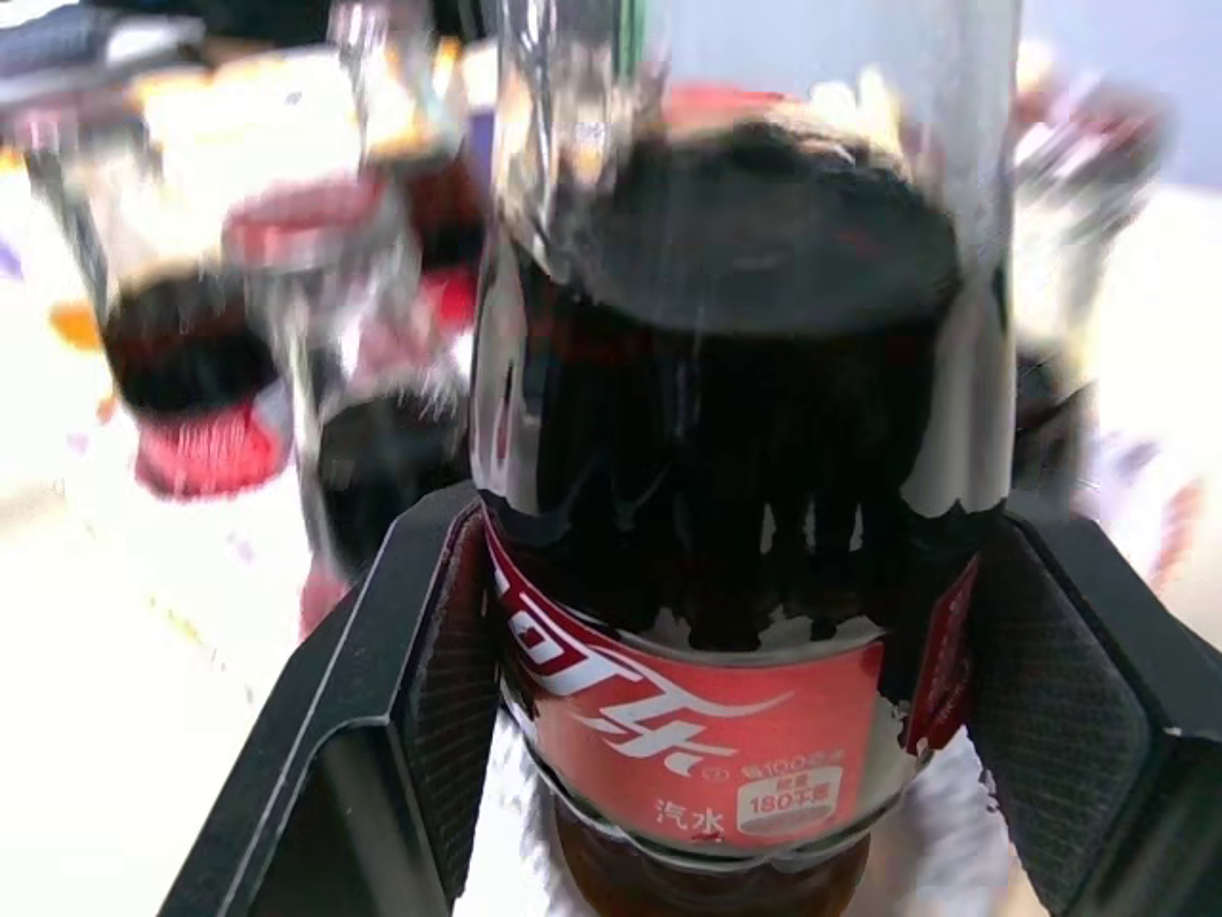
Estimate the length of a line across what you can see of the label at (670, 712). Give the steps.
Physical size ~ 3.5 cm
Edges: (518, 667), (864, 770)
Size in pixels = sqrt((864 - 518)**2 + (770 - 667)**2) = 361 px
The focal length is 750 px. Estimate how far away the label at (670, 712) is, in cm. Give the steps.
Depth = focal length * physical size / size in pixels = 750 * 3.5 / 361 = 7.3 cm
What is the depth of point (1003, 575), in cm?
7.4
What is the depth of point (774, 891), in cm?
9.0
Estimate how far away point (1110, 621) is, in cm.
6.4
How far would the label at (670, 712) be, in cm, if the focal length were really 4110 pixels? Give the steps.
Depth = focal length * physical size / size in pixels = 4110 * 3.5 / 361 = 39.8 cm
